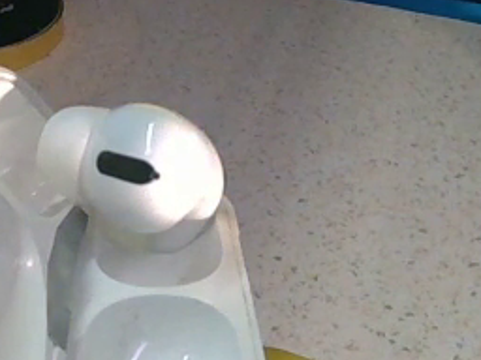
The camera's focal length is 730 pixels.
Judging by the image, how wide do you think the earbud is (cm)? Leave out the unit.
2.1
